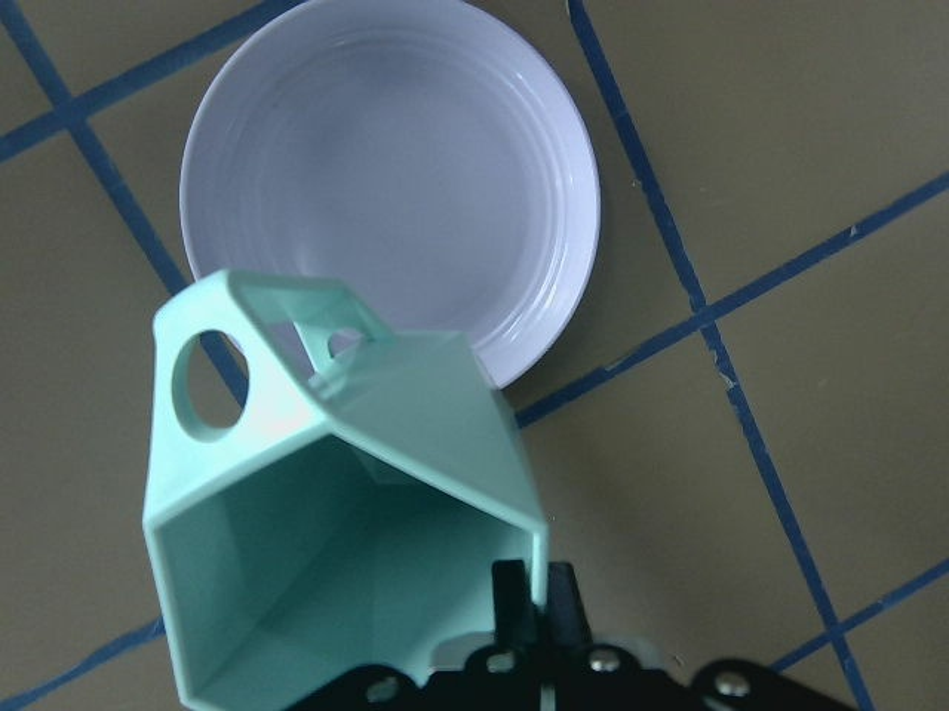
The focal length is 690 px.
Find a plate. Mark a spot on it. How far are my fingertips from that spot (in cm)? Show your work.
Where the fingertips would meet: at (531, 604), depth ≈ 16.0 cm
Plate: at (387, 147), depth ≈ 33.7 cm
Ahead = object depth − fingertip depth = 33.7 − 16.0 = 17.7 cm
Right of the fingertips ≈ -5.7 cm
Down from the fingertips ≈ -16.1 cm
Distance = √(ahead² + right² + down²) = √(17.7² + (-5.7)² + (-16.1)²) = 24.6 cm
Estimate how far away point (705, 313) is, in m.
0.383
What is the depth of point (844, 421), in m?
0.411
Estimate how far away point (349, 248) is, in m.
0.343
